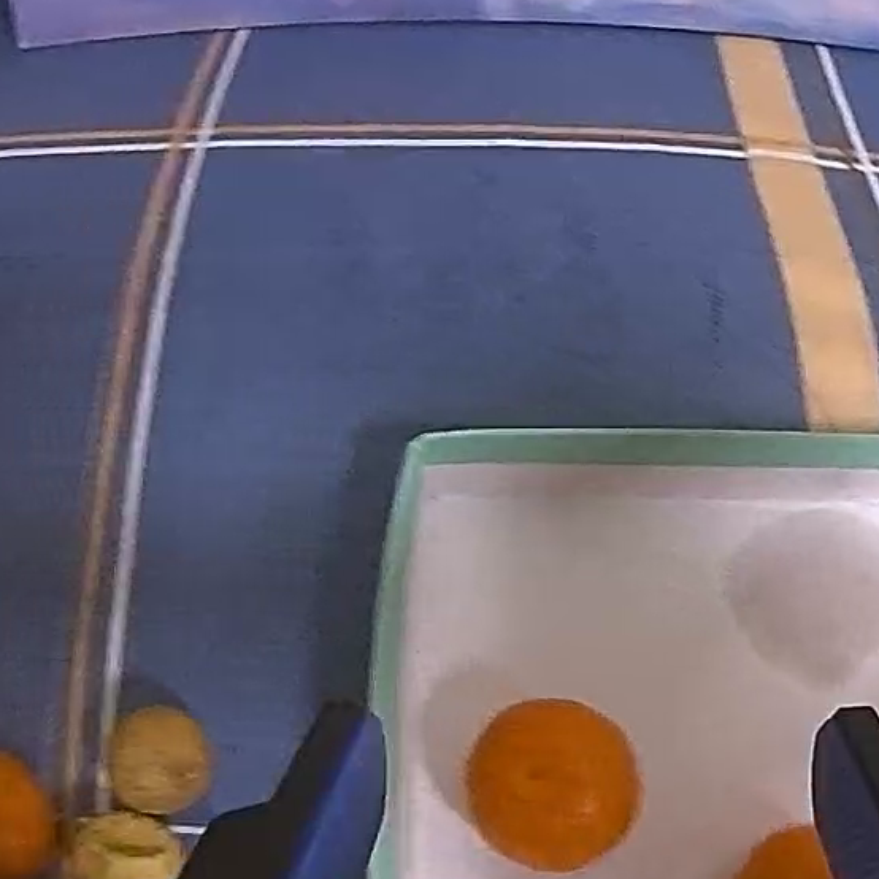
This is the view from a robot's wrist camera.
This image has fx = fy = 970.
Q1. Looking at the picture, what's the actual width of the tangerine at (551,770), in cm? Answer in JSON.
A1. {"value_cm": 3.7}

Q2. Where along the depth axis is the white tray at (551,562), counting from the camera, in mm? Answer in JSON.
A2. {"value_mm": 251}

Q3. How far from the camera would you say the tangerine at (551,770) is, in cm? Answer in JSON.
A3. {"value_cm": 19.6}

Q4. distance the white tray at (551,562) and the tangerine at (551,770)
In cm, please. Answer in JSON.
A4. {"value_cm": 6.7}

